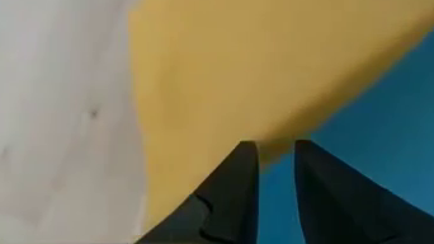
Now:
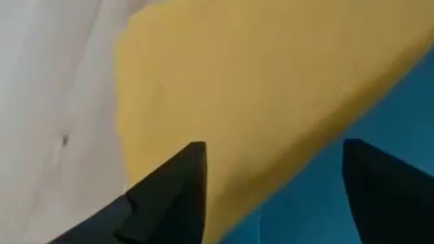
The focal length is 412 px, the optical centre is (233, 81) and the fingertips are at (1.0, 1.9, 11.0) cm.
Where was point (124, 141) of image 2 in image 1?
[141, 120]
